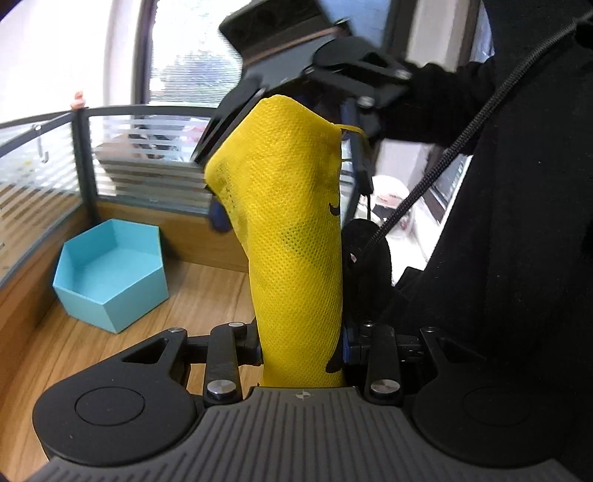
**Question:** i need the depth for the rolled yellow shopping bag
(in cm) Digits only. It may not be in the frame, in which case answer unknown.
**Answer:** 8.6

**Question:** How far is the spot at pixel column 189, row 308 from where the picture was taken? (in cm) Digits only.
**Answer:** 51.9

